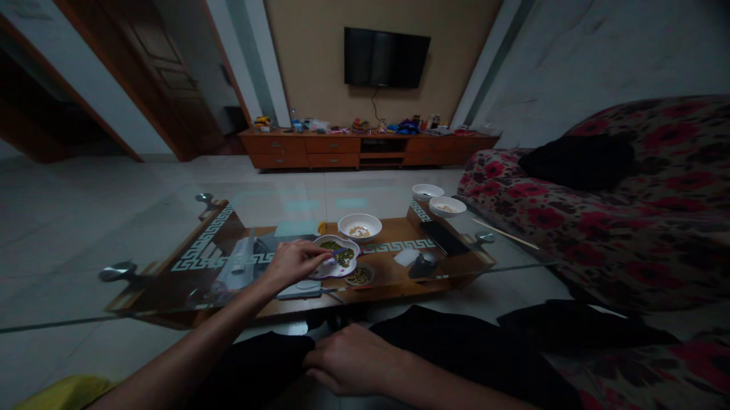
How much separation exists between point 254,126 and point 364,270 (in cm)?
188.3

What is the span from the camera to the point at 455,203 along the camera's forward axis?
621 millimetres

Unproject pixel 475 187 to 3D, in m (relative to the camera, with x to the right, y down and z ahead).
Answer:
(0.810, -0.173, 1.273)

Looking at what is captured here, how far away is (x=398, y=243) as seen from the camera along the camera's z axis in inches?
19.99

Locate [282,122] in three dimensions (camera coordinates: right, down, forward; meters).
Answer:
(-0.806, -1.121, 1.804)

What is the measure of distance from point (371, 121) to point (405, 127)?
38.2 cm

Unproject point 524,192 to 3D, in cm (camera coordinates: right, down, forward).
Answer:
(84.2, -9.4, 91.8)

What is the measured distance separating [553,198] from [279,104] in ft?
7.401

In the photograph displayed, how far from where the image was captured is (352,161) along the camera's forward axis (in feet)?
6.311

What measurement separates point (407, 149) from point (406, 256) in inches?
64.50

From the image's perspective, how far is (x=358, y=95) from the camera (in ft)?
5.940

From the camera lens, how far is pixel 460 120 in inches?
85.53

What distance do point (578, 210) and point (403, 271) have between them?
0.865m

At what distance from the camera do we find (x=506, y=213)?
103.6 cm

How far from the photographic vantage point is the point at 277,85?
158.1 cm

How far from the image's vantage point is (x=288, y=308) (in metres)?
0.634

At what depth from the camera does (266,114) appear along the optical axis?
5.553 ft
